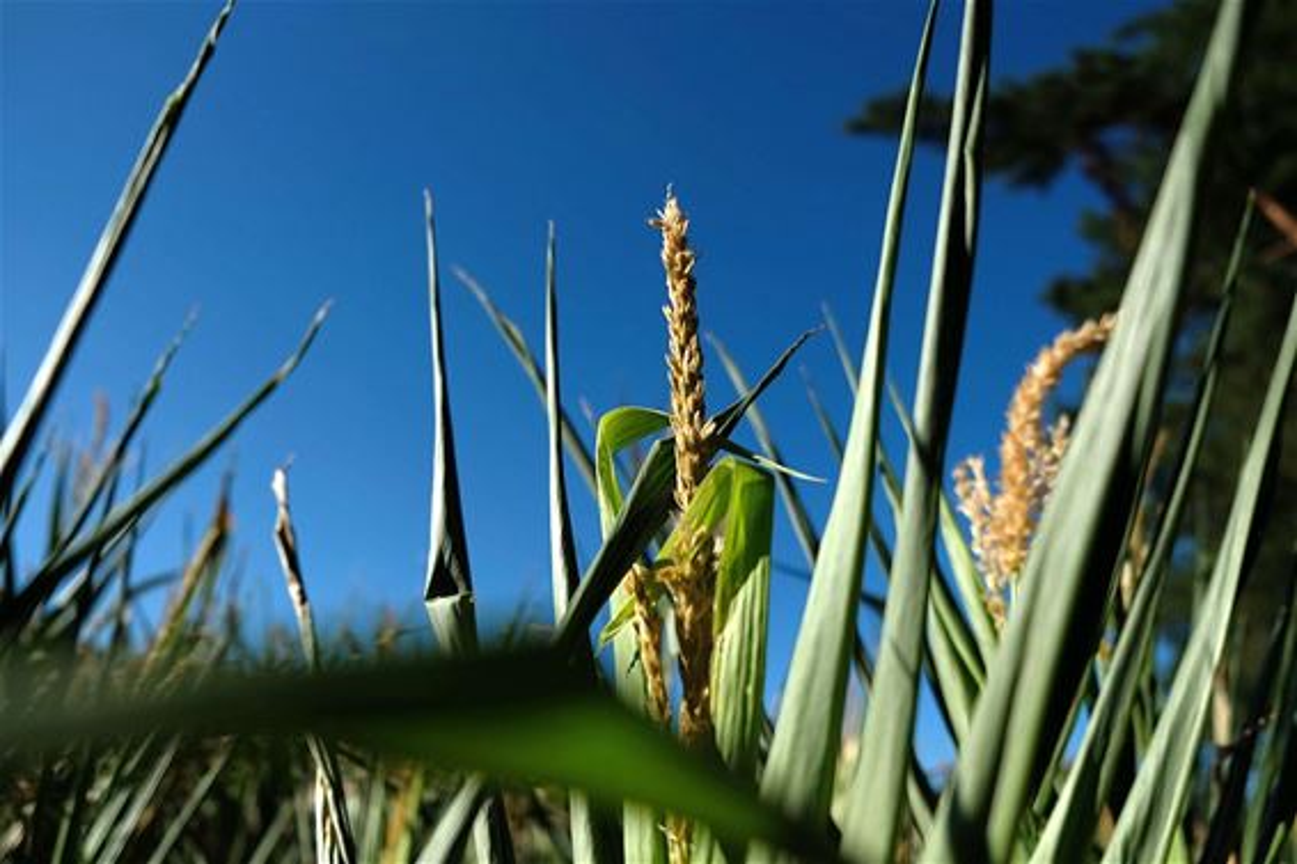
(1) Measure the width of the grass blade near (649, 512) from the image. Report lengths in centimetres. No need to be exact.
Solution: about 3 cm
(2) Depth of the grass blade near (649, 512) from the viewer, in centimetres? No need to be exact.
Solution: about 79 cm
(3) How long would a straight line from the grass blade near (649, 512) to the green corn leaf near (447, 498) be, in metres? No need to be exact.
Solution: about 0.13 m
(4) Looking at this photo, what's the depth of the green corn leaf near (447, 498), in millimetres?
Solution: about 867 mm
